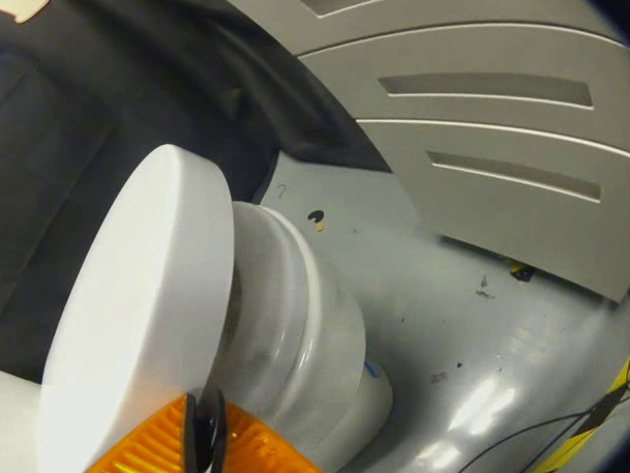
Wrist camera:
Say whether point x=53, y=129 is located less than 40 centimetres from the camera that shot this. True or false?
false
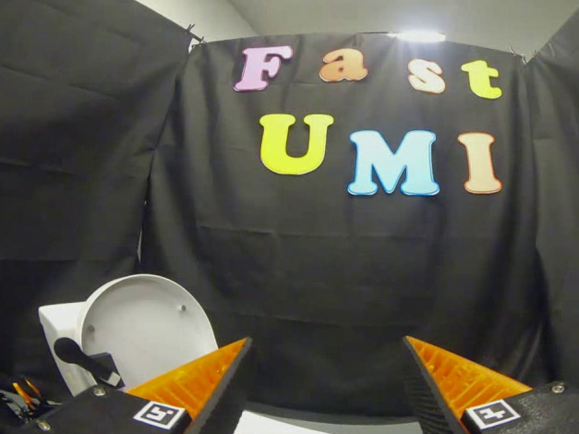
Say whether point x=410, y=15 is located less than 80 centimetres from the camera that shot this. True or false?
false
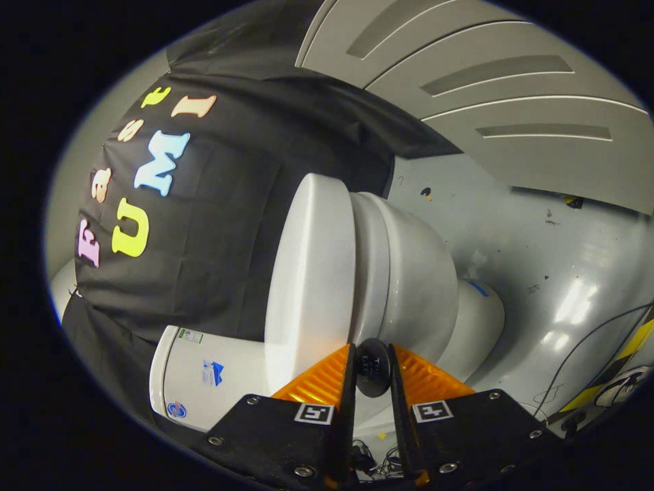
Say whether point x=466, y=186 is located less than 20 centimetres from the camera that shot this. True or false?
false
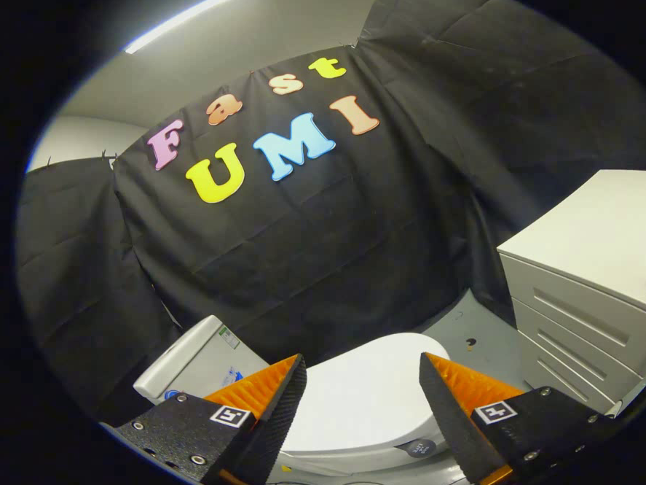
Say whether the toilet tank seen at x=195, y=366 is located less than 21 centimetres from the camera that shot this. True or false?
false
